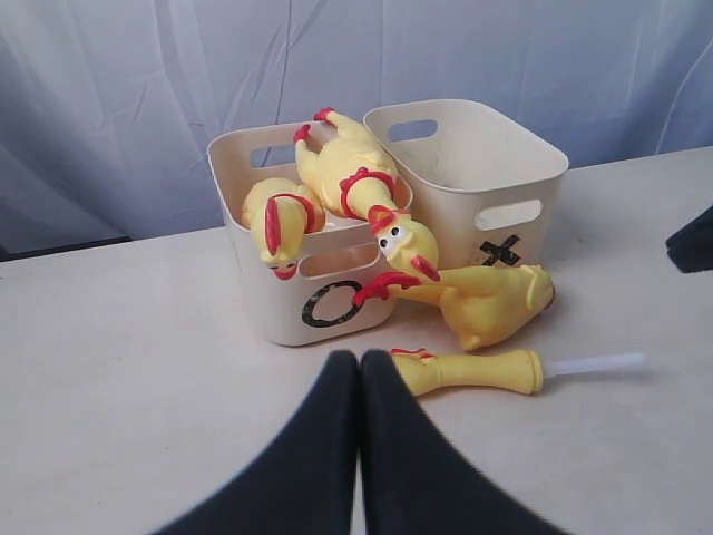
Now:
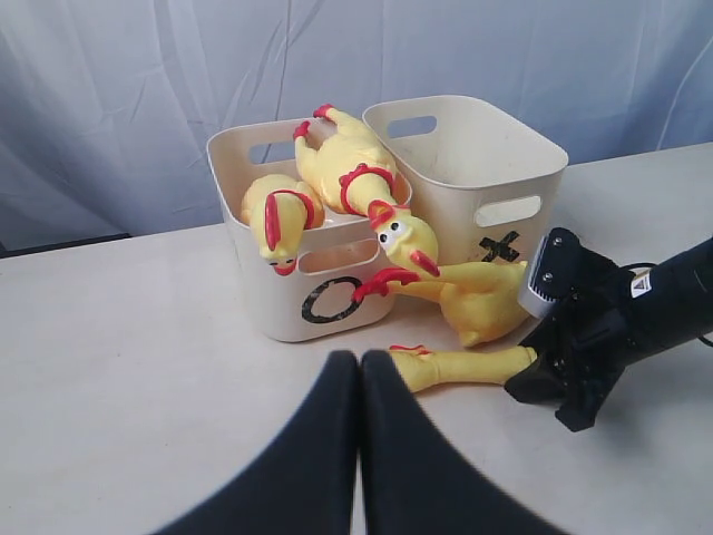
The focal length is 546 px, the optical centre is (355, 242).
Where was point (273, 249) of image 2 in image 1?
[274, 253]
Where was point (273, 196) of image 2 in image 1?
[274, 200]
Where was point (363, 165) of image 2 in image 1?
[364, 169]
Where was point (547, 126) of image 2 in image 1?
[547, 129]
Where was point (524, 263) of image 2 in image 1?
[524, 267]
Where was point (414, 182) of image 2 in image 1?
[415, 186]
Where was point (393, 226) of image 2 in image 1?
[394, 231]
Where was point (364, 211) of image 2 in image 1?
[365, 215]
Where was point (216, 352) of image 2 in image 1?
[217, 356]
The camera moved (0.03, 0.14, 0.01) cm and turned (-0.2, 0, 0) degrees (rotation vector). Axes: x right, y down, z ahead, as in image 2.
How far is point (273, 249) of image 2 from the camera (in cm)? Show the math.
Match in image 1: (274, 253)
Lens distortion: small
Corrected for the turn = (274, 253) rotated by (0.2, 0, 0) degrees = (274, 251)
Parallax in y = 251 - 249 = 2 px, too small to triangulate
Estimated depth: about 36.5 cm
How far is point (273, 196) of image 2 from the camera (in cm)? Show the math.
Match in image 1: (274, 200)
Lens distortion: small
Corrected for the turn = (274, 200) rotated by (0.2, 0, 0) degrees = (274, 198)
Parallax in y = 198 - 196 = 2 px, too small to triangulate
Estimated depth: about 37.6 cm
